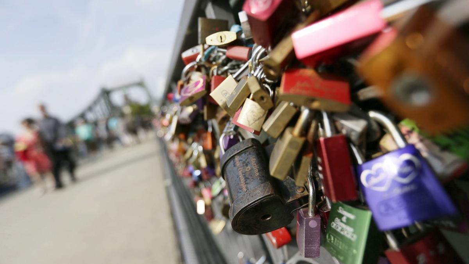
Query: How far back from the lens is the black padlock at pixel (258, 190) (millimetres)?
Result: ~247 millimetres.
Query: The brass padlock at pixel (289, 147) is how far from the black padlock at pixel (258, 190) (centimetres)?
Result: ~6.6 centimetres.
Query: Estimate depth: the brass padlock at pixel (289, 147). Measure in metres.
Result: ~0.196 metres.
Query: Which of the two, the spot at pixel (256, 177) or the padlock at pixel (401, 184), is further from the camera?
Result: The spot at pixel (256, 177).
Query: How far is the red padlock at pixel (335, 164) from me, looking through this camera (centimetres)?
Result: ~18.3 centimetres.
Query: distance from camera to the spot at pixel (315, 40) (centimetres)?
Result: ~17.4 centimetres.
